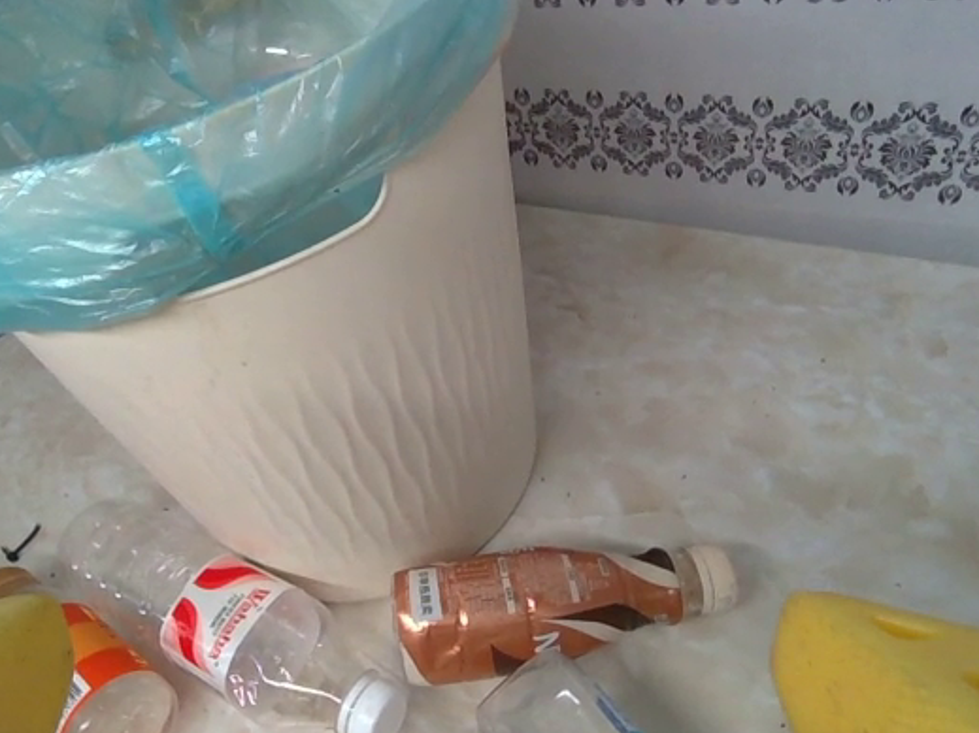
[request] From the camera's view, the space between the brown bottle at x=540, y=598 and the liner at x=99, y=211 lies on which side of the brown bottle at x=540, y=598, right or left?
[reply] left
[request] If this image were projected onto a see-through screen, is the liner at x=99, y=211 on the right or left for viewers on the projector's side?
[reply] left
[request] Cropping away the lower part of the picture bit by bit, which of the brown bottle at x=540, y=598 or the liner at x=99, y=211 is the last to remain?
[reply] the liner
[request] Which of the liner at x=99, y=211 or the brown bottle at x=540, y=598 survives longer if the picture is cropped upward from its bottom?
[reply] the liner
